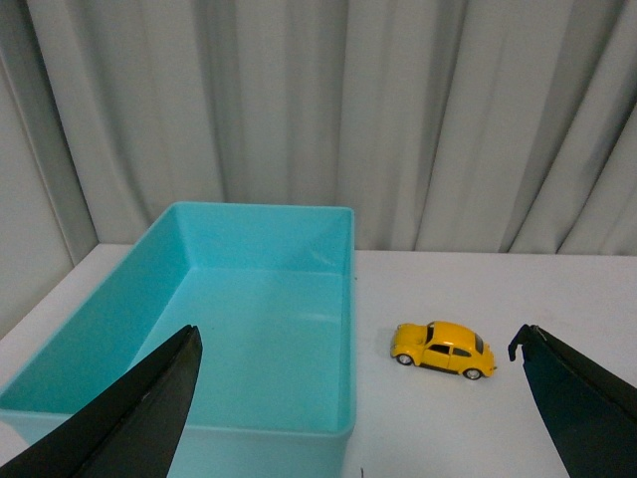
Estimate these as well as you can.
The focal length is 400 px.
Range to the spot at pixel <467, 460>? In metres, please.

0.335 metres, roughly.

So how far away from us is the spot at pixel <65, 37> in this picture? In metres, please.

I'd say 0.453 metres.

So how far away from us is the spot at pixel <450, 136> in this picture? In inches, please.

19.8 inches from the camera.

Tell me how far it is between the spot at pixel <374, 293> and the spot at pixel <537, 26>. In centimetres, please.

approx 35.8 centimetres

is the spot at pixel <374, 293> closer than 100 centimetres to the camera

yes

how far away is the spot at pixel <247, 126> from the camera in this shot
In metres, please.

Estimated at 0.514 metres.

